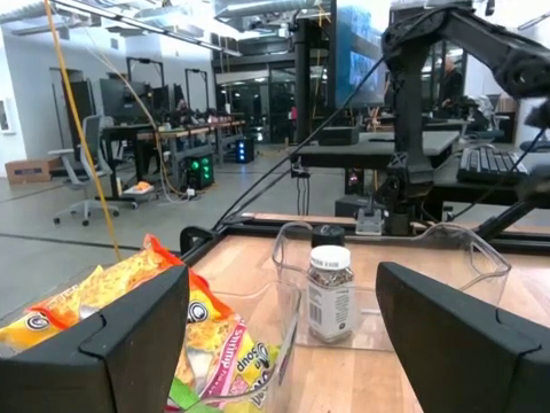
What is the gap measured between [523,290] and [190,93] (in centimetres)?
565.1

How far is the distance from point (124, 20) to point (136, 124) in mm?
2090

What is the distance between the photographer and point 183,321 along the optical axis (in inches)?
3.87

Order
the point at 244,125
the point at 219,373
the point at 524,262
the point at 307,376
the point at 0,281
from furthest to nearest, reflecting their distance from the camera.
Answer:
the point at 244,125 > the point at 0,281 > the point at 524,262 > the point at 307,376 > the point at 219,373

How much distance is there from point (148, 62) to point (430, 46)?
17.846ft

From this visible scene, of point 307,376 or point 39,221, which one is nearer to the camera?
point 307,376

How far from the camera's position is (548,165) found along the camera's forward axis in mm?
431

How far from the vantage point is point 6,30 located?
477.0cm

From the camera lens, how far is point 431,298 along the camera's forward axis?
0.272 feet

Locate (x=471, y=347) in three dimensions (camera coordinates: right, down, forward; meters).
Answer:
(0.036, 0.026, 0.071)

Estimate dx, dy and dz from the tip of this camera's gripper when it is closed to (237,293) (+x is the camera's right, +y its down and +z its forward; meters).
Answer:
(-0.060, 0.113, 0.459)

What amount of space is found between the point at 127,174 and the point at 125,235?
1.373 m

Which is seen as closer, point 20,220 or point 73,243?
point 73,243

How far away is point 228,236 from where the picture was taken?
81.4 centimetres

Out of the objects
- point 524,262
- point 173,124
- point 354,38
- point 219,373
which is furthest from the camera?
point 173,124

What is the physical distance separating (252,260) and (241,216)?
23.3 centimetres

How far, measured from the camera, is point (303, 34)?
43.07 inches

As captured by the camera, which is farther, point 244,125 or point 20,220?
point 244,125

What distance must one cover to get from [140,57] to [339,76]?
5.032m

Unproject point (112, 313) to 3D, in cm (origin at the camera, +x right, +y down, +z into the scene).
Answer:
(-3.3, 2.2, 7.2)

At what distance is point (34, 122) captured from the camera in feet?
17.076

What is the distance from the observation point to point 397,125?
716mm

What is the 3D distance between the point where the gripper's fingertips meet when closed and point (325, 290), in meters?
0.309

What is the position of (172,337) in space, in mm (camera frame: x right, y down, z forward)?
(-25, 32, 88)

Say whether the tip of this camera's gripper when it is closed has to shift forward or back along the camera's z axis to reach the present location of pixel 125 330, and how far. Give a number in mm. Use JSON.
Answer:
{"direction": "back", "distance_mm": 45}

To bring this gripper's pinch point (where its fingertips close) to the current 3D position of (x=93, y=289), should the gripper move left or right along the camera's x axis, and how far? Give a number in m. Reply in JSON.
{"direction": "left", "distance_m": 0.156}

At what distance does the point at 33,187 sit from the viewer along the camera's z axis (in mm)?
4959
